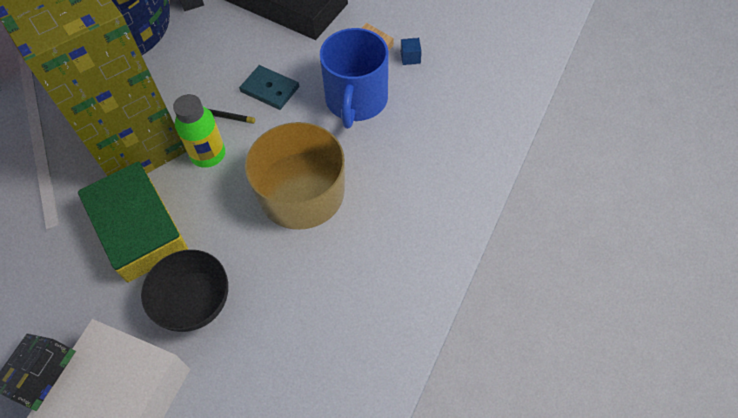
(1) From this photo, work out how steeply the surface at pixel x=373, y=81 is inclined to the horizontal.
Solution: 90°
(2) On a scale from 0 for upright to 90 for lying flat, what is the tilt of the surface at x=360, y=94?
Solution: 0°
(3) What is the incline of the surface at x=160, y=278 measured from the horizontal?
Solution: 68°
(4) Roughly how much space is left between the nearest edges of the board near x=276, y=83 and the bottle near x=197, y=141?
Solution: 7 cm
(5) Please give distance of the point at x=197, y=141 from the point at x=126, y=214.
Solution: 11 cm
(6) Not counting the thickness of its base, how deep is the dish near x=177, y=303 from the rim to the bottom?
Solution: 3 cm
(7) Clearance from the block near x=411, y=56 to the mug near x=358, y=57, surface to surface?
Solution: 4 cm
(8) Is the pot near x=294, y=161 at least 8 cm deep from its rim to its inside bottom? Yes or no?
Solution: No
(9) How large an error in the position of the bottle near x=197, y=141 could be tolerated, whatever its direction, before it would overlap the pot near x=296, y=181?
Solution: 5 cm
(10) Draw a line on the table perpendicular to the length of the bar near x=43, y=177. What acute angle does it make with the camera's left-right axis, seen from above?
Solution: 20°
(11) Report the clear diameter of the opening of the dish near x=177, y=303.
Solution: 8 cm
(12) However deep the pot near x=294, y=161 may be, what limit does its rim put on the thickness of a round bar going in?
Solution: 10 cm
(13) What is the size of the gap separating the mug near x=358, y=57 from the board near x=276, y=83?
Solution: 4 cm
